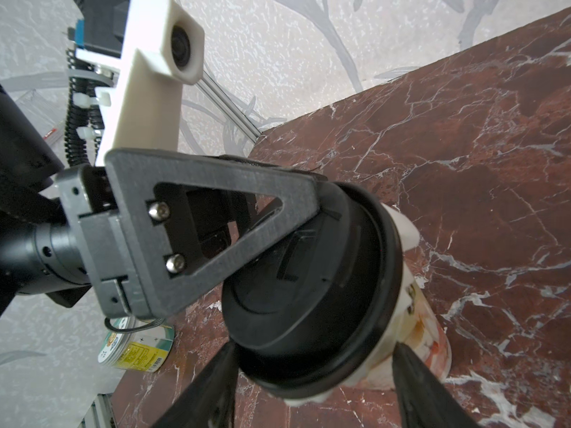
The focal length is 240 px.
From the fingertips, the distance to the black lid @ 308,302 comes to 2.7 cm.
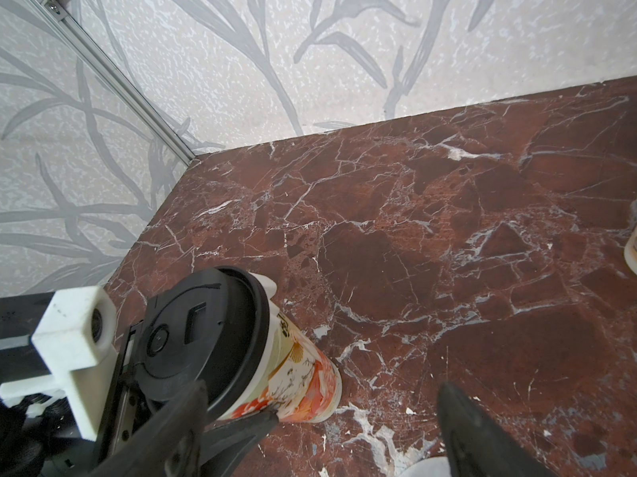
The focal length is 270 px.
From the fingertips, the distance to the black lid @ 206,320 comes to 8.2 cm.
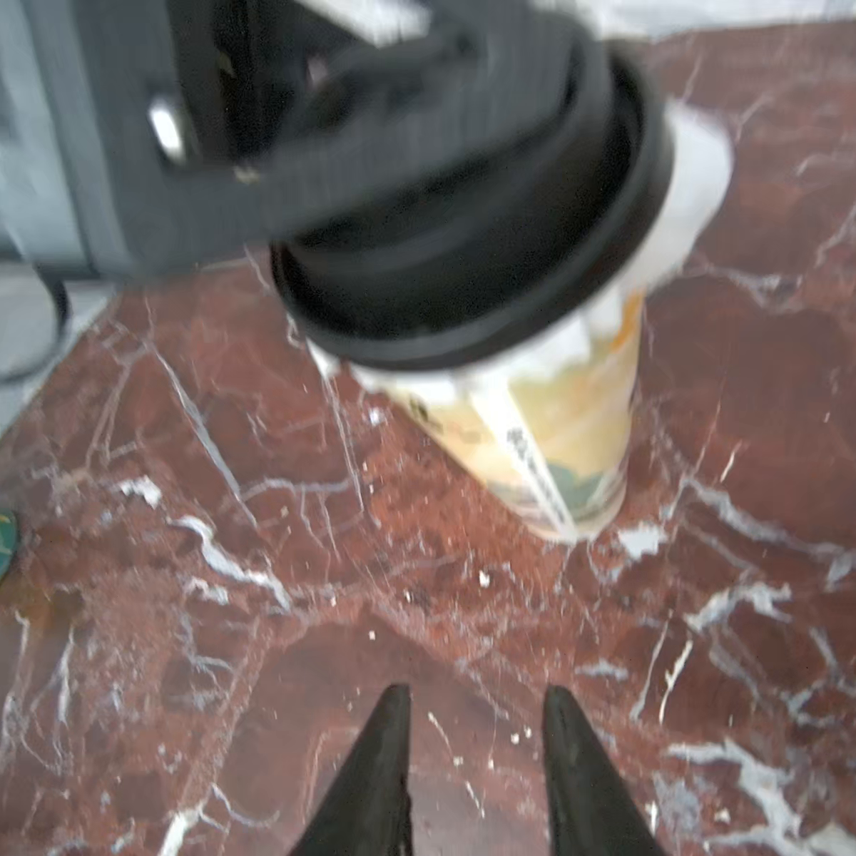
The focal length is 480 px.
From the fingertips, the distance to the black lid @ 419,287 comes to 7.7 cm.
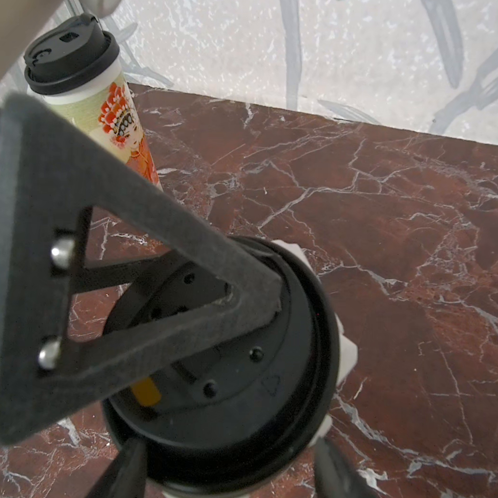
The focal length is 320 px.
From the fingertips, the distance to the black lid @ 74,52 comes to 31.8 cm.
